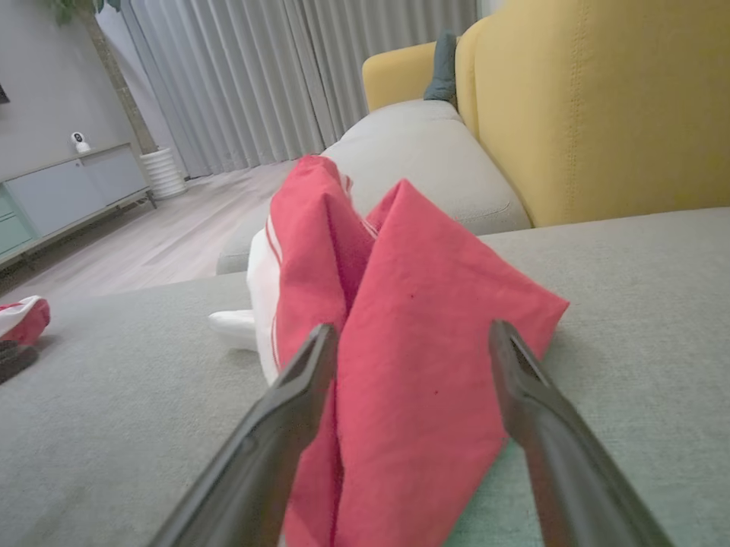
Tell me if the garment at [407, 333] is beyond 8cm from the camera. Yes
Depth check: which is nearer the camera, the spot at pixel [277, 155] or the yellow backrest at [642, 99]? yellow backrest at [642, 99]
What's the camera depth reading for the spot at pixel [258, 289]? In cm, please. 23.2
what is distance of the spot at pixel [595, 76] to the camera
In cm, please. 42.1
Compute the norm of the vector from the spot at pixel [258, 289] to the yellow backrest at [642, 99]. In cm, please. 47.7
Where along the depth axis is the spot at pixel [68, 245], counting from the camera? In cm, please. 266.8
